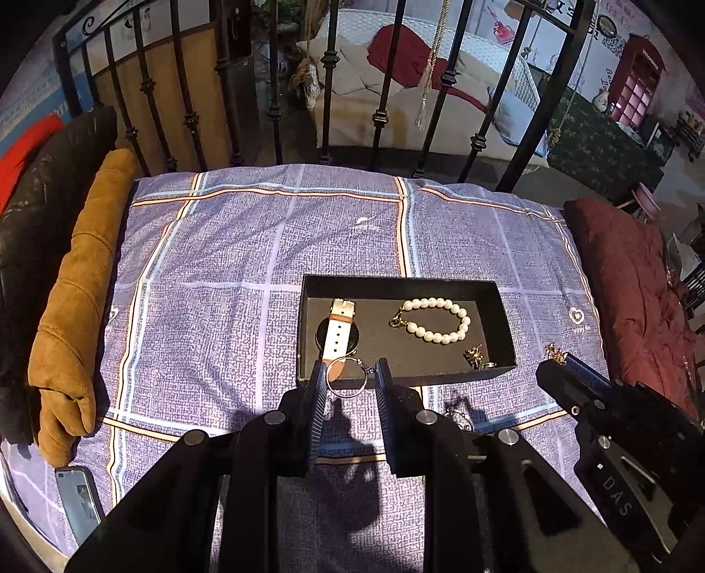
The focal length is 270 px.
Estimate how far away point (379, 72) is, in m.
0.935
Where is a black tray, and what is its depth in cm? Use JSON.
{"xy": [491, 312], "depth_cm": 26.3}
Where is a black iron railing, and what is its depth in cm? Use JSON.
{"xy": [380, 117], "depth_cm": 46.9}
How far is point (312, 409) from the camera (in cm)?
8.3
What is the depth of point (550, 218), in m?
0.389
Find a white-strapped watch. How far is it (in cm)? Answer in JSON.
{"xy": [338, 329], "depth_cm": 20.0}
